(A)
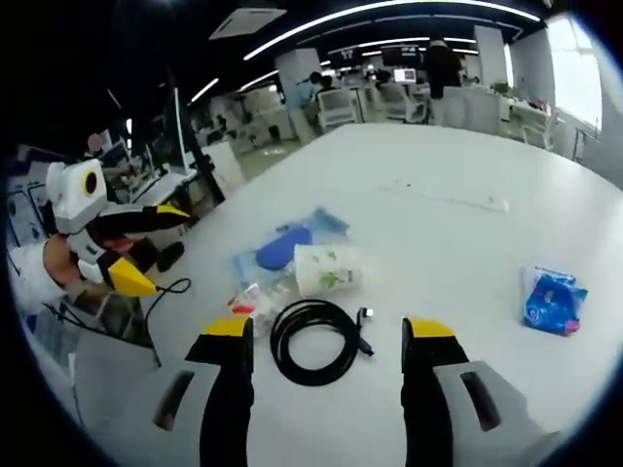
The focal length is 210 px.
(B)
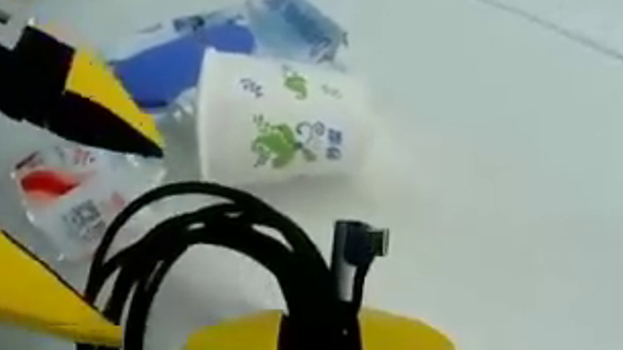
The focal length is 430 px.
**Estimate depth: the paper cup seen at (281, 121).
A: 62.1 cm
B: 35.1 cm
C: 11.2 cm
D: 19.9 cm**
D

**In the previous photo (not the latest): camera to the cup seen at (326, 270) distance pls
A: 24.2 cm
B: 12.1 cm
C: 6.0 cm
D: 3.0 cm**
A

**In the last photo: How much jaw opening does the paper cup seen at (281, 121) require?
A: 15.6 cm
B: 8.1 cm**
B

